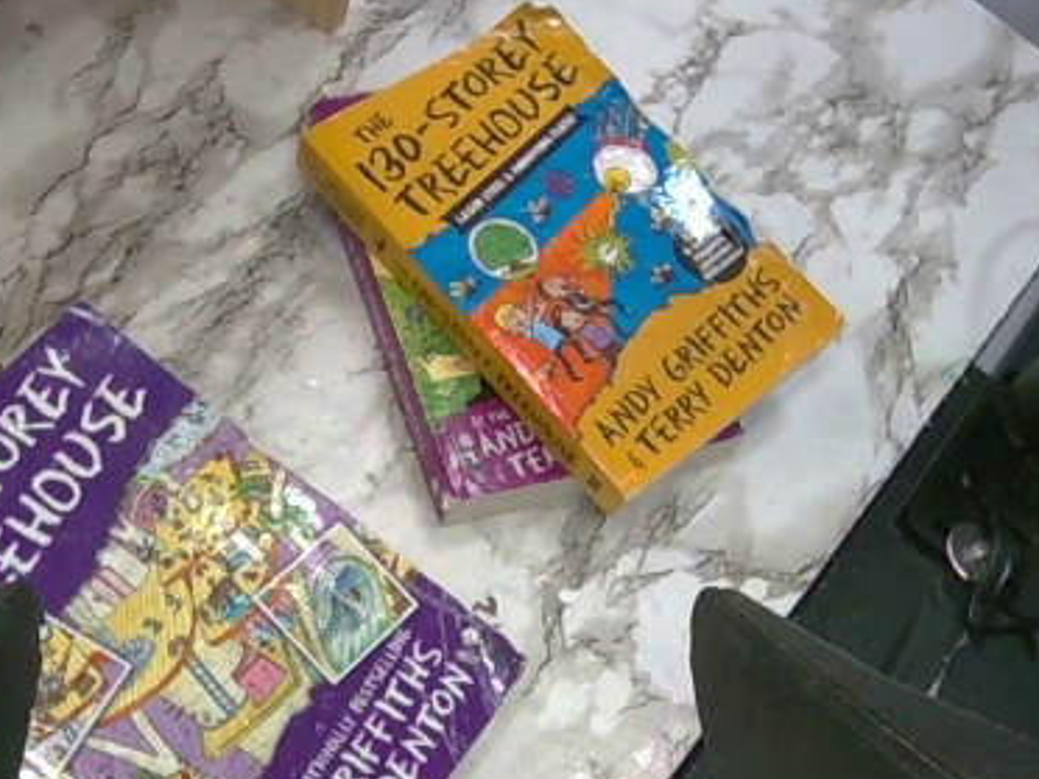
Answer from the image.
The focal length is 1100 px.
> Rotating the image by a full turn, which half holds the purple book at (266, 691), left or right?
Left
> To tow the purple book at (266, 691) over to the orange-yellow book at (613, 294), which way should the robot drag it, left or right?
Right
